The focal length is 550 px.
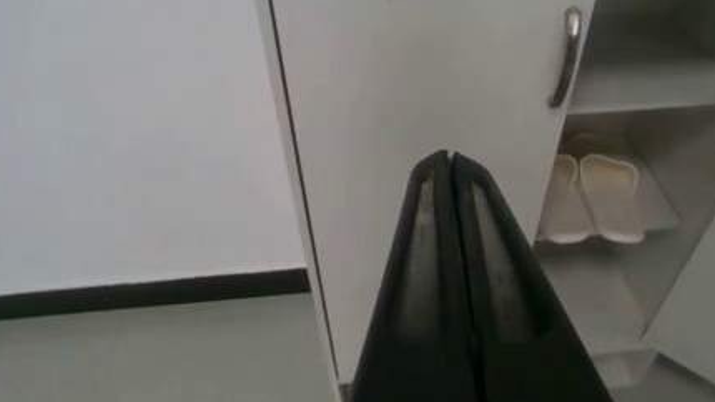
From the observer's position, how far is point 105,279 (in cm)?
107.8

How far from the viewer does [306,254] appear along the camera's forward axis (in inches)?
22.81

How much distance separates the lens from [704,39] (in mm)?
664

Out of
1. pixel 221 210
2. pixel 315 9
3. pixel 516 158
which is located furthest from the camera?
pixel 221 210

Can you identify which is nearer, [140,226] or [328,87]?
[328,87]

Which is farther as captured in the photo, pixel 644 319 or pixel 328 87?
pixel 644 319

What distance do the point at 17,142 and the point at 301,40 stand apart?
0.629 metres

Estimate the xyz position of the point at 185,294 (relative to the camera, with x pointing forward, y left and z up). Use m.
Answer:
(1.114, 0.337, -0.186)

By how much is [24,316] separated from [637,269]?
115.7 cm

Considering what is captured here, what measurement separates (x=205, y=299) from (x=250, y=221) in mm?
243

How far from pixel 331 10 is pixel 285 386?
0.787 m

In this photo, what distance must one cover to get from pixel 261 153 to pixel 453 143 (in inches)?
17.65

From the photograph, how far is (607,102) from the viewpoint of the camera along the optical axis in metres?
0.575

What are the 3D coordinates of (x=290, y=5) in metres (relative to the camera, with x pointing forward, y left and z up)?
(0.387, 0.046, 0.137)

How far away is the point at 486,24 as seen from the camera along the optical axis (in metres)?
0.414

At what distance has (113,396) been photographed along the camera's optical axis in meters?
1.022

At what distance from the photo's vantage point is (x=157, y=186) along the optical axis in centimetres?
91.9

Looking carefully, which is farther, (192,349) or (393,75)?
(192,349)

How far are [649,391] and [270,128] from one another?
2.694 ft

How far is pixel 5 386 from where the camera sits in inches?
41.31

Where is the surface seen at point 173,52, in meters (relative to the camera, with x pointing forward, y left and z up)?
(0.748, 0.243, 0.199)

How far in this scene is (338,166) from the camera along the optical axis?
1.643 ft

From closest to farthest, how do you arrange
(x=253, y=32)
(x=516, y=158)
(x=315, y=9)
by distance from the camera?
1. (x=315, y=9)
2. (x=516, y=158)
3. (x=253, y=32)
